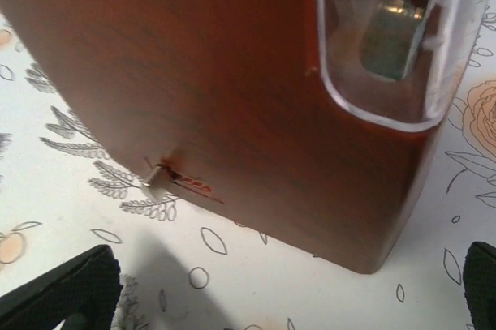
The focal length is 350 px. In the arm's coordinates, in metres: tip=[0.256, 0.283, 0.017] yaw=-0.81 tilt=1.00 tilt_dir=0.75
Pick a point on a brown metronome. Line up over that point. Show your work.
Brown metronome: at (252, 65)
Where the gripper would land: (293, 273)
Gap right in the image ≈ -0.005 m
Gap up in the image ≈ 0.016 m
Image right, in the arm's axes = (cos(yaw), sin(yaw)) = (cos(-0.81), sin(-0.81)) = (0.689, -0.724)
Image up, in the arm's axes = (-sin(yaw), cos(yaw)) = (0.724, 0.689)
Move = gap right × image right + gap up × image up = -0.005 × (0.689, -0.724) + 0.016 × (0.724, 0.689) = (0.008, 0.015) m
New position = tip + move = (0.256, 0.283) + (0.008, 0.015) = (0.264, 0.298) m
Distance to move = √(0.008² + 0.015²) = 0.017 m
Lined up before moving (within 0.02 m)? 0.017 < 0.02, so yes
